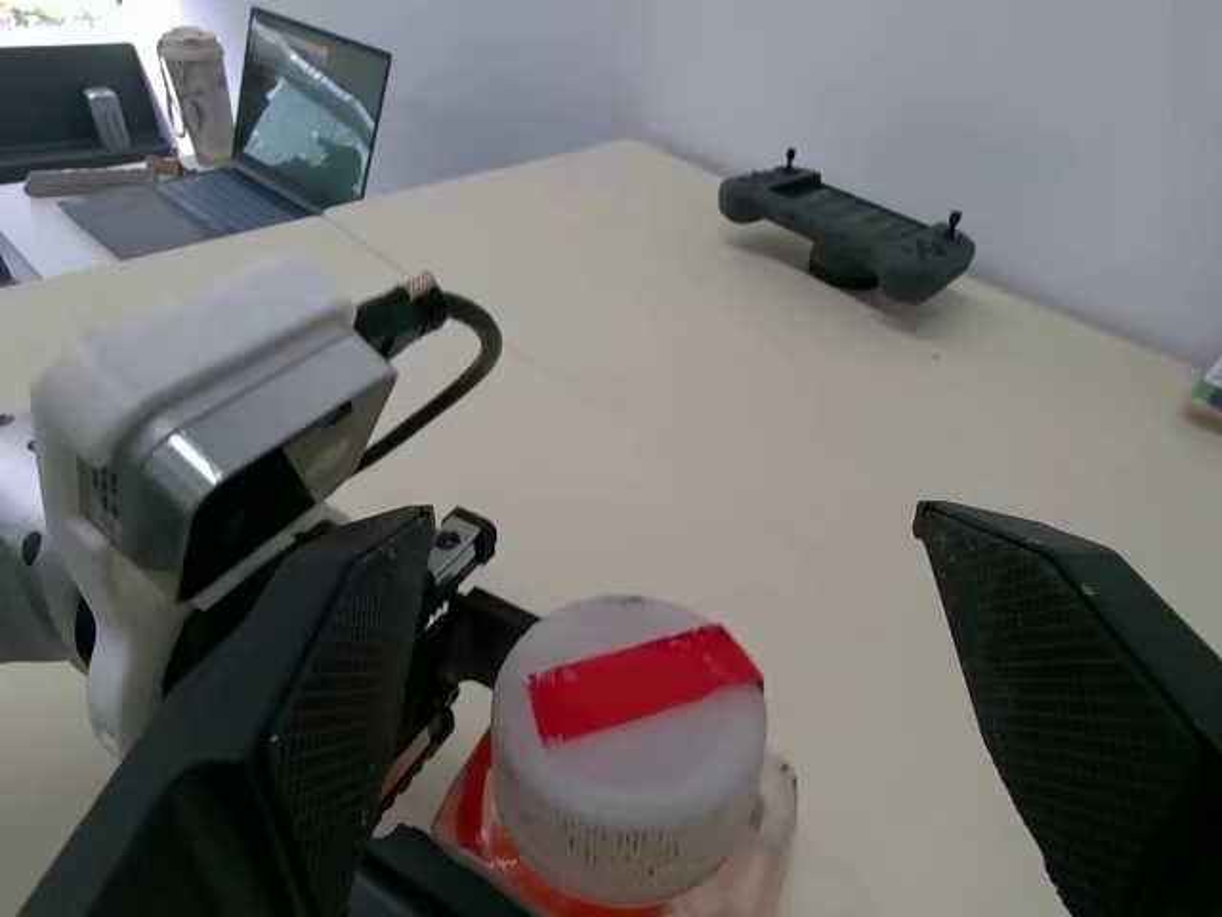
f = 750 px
Question: I'm about to grab the red label strip at (600, 692). How wide is it?
Answer: 1.1 cm

Question: What's the z-distance of the white cap at (625, 812) from the camera?
Answer: 10.1 cm

Question: So how long's the red label strip at (600, 692)?
Answer: 3.5 cm

